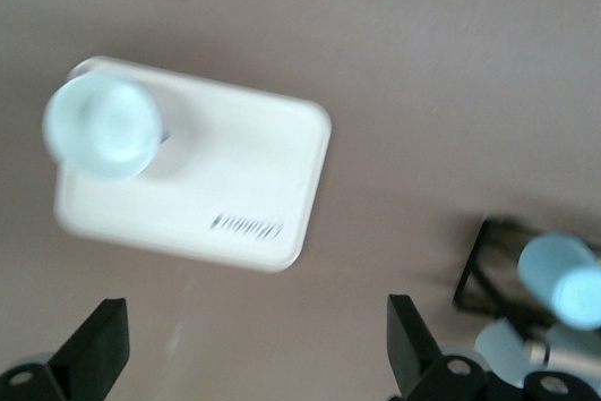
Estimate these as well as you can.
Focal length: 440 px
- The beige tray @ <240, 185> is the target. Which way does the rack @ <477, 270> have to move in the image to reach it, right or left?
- Left.
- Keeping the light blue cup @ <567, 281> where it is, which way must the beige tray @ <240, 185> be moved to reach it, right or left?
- Right.
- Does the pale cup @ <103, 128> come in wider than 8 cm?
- Yes.
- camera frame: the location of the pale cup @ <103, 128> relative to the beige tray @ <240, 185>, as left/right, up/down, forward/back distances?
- Left: 15.5 cm, up: 6.9 cm, back: 3.8 cm.
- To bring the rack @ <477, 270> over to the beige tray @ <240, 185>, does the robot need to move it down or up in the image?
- Up.
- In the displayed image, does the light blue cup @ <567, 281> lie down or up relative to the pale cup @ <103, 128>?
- Down.
